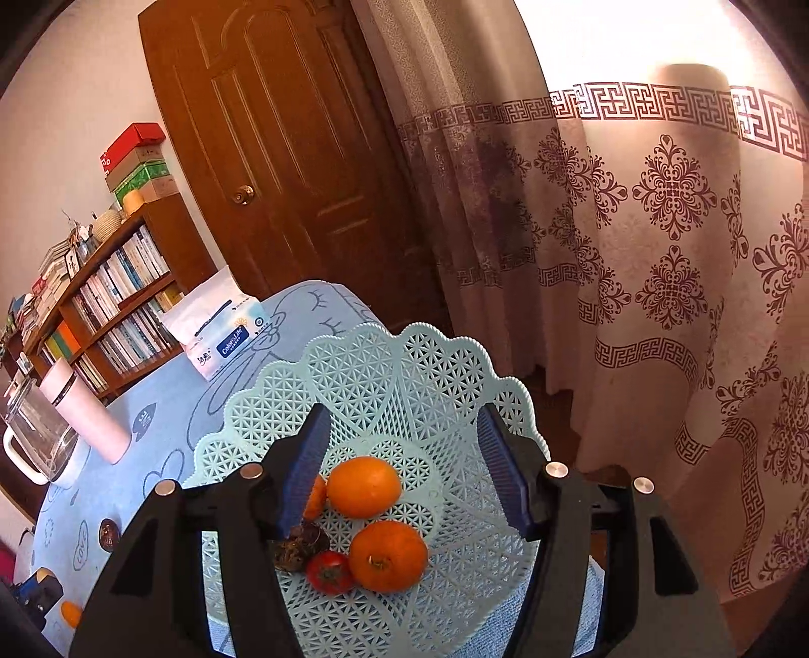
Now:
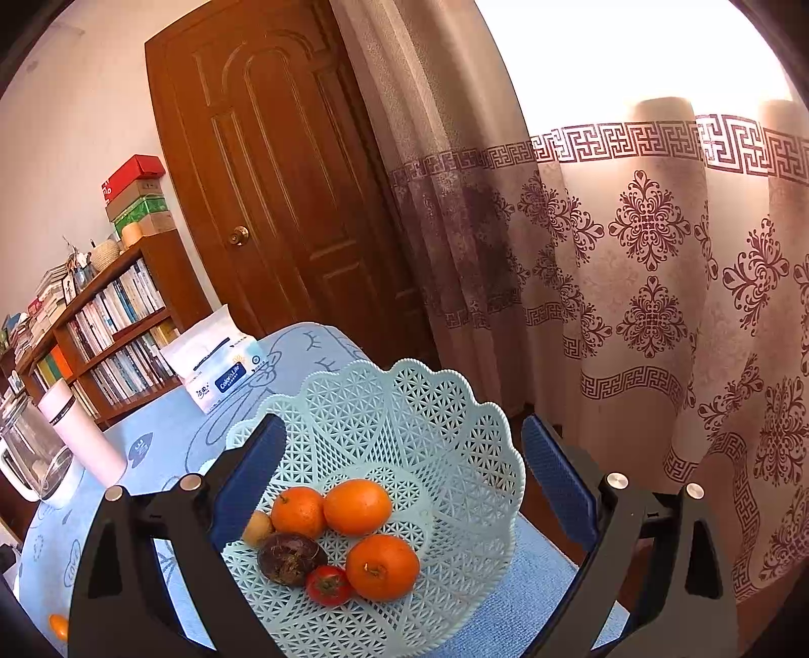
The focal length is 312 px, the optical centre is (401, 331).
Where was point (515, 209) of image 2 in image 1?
[531, 166]
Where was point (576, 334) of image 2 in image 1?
[592, 299]
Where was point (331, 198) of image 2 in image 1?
[338, 153]
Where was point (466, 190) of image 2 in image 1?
[480, 145]
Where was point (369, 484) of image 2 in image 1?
[376, 460]
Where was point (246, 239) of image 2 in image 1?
[251, 197]
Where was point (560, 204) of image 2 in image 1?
[581, 163]
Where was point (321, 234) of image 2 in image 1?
[328, 189]
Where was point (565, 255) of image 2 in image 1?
[584, 216]
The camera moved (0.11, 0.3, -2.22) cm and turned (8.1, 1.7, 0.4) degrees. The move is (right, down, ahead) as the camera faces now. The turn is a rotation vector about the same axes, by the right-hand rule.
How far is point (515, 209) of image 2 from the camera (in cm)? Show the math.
Match in image 1: (531, 166)
Lens distortion: too large to triangulate
Depth by eye ≈ 62.1 cm
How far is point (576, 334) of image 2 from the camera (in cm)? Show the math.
Match in image 1: (592, 299)
Lens distortion: too large to triangulate
Depth by eye ≈ 54.7 cm
